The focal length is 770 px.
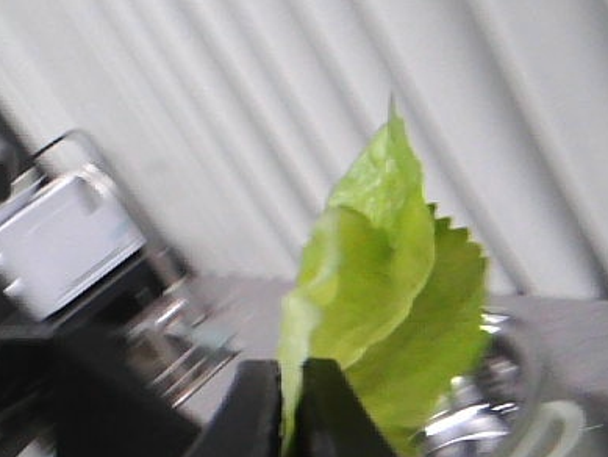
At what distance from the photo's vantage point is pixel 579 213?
81.1 centimetres

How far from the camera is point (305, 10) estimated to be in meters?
0.907

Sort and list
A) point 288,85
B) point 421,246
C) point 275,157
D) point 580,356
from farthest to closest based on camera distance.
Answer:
1. point 275,157
2. point 288,85
3. point 580,356
4. point 421,246

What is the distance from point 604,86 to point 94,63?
112.6 cm

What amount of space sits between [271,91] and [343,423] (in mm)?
1031

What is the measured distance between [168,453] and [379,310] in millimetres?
139

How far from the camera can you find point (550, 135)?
729mm

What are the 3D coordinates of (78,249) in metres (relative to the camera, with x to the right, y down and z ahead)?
(-0.540, 0.051, 1.851)

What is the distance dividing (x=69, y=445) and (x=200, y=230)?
143.8 centimetres

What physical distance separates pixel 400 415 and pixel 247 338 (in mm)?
1213

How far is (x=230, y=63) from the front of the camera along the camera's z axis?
3.749ft

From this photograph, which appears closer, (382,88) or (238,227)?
(382,88)

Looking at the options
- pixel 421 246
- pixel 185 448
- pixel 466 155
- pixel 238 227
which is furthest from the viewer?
pixel 238 227

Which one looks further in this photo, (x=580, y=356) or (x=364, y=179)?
(x=580, y=356)

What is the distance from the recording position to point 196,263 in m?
1.875

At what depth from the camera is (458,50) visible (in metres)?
0.788

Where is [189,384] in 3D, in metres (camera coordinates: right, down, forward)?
(-0.194, 0.265, 1.315)

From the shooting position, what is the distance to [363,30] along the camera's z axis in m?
0.868

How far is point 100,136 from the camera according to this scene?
1.803m

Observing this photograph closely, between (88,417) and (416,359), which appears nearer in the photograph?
(416,359)

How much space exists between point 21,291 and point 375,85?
1.223 metres

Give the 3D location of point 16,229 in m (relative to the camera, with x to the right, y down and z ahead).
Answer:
(-0.669, 0.002, 1.797)

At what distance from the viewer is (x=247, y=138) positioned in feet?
4.135
